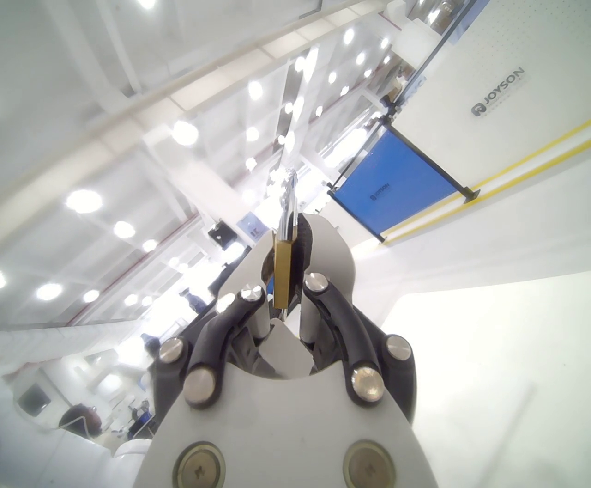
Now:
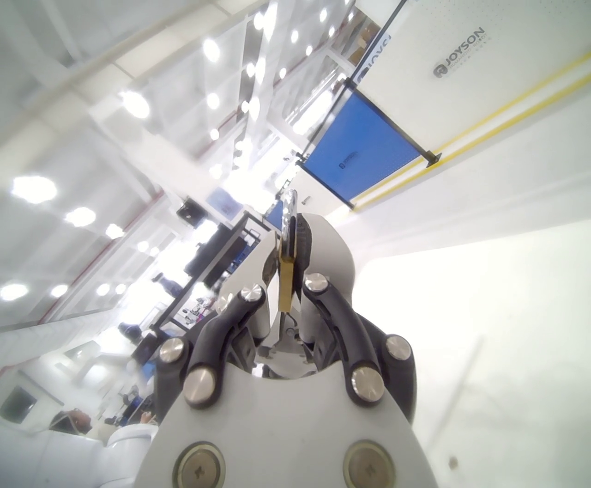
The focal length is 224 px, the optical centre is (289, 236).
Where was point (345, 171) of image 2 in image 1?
[376, 203]
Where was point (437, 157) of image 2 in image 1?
[475, 193]
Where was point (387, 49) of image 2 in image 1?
[422, 89]
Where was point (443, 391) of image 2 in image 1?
[486, 448]
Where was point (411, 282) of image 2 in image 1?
[449, 322]
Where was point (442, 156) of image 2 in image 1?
[480, 193]
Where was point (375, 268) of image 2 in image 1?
[407, 304]
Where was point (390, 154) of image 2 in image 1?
[423, 188]
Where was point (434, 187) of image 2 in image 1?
[471, 224]
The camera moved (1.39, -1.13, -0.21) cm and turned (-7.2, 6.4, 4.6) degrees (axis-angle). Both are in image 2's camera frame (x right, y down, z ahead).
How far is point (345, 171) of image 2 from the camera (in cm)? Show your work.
In image 1: (376, 203)
Lens distortion: small
With the camera's turn undone = (376, 203) rotated by (7.2, -6.4, -4.6) degrees = (346, 169)
Parallax in y = 169 - 171 = -2 px, too small to triangulate
Depth ≈ 297.5 cm
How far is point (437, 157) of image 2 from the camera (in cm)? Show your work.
In image 1: (475, 193)
Lens distortion: too large to triangulate
Depth ≈ 208.3 cm
